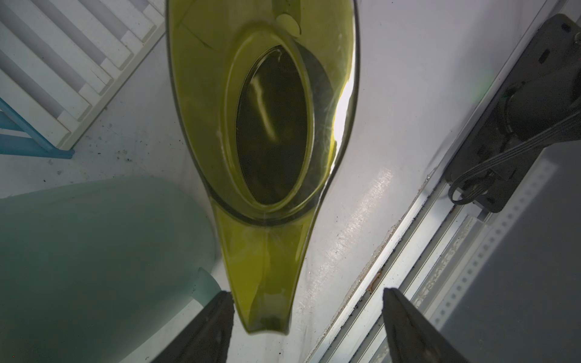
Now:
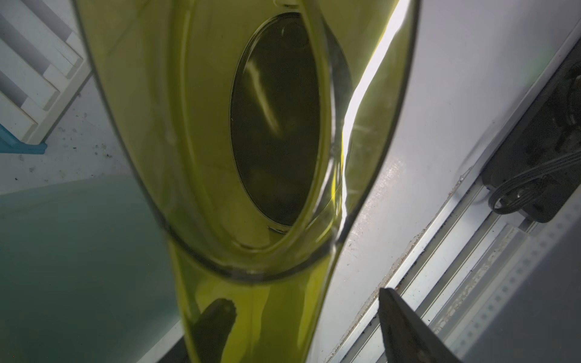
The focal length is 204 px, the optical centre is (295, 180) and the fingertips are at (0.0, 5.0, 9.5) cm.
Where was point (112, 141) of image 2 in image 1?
[134, 147]
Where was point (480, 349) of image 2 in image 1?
[453, 325]
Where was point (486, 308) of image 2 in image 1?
[454, 288]
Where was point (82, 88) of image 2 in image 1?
[109, 103]
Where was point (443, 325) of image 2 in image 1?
[419, 304]
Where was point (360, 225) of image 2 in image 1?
[346, 218]
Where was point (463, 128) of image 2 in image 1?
[427, 135]
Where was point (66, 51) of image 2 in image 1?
[100, 73]
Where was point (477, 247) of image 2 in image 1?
[444, 235]
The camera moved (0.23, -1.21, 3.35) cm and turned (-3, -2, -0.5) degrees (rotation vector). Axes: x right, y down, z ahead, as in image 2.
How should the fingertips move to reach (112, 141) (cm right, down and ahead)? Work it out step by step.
In image 1: (134, 147)
Lens distortion: small
With the camera's turn undone = (134, 147) rotated by (3, 2, 0.5) degrees = (144, 136)
Shift in x = 144 - 112 = 32 px
Pixels from centre = 144 - 295 = -151 px
Depth = (focal length × move right - pixels from centre × move ahead) / shift = (204 × 0.23 - (-151) × 3.35) / 32 = (46.92 - (-505.85)) / 32 = 552.77 / 32 = 17.3 cm
Right of the camera = (x - centre x) × depth / focal length = (112 - 295) × 17.3 / 204 = -15.5 cm
Down from the camera = (y - centre y) × depth / focal length = (141 - 180) × 17.3 / 204 = -3.3 cm
Offset = (right, down, depth) - fingertips = (-15.5, -3.3, 17.3) - (0.0, 5.0, 9.5) = (-15.5, -8.3, 7.8) cm
Between the fingers? no
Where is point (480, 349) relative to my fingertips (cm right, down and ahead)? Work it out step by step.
In image 1: (453, 325)
Lens distortion: small
With the camera's turn undone = (453, 325) rotated by (3, 2, 0.5) degrees = (458, 315)
Shift in y = 315 - 349 = -34 px
Pixels from centre = 315 - 180 = 135 px
Depth = (focal length × move down - pixels from centre × move ahead) / shift = (204 × (-1.21) - 135 × 3.35) / (-34) = (-246.84 - 452.25) / (-34) = -699.09 / (-34) = 20.6 cm
Right of the camera ≈ 18.9 cm
Down from the camera ≈ 16.1 cm
Offset = (right, down, depth) - fingertips = (18.9, 16.1, 20.6) - (0.0, 5.0, 9.5) = (18.9, 11.1, 11.1) cm
Between the fingers? no
